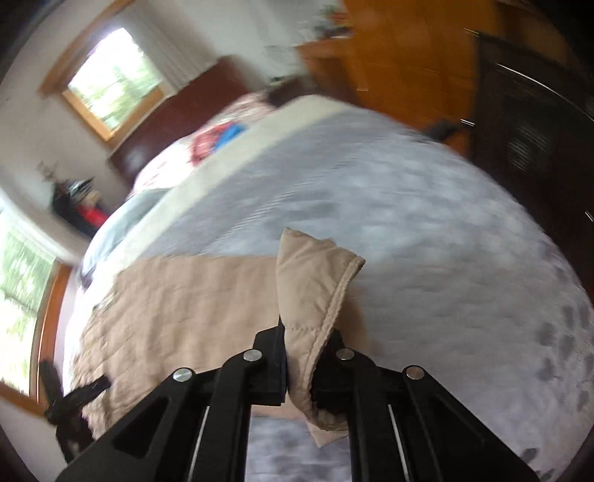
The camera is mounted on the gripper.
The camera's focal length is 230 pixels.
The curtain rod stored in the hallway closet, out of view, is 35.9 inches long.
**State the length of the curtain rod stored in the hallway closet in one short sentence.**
The curtain rod is 35.9 inches long.

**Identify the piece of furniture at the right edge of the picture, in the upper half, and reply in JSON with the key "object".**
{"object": "black chair"}

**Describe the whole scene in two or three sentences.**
A black gripper holds up part of a beige quilted fabric over a bed with a grey patterned cover. Windows let in daylight on the left, and there is orange-brown wooden furniture and a black chair on the right. The view is tilted and blurry in places.

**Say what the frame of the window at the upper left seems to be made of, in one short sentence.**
The window frame seems to be made of wood.

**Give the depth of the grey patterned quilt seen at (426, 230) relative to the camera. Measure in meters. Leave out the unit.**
0.191

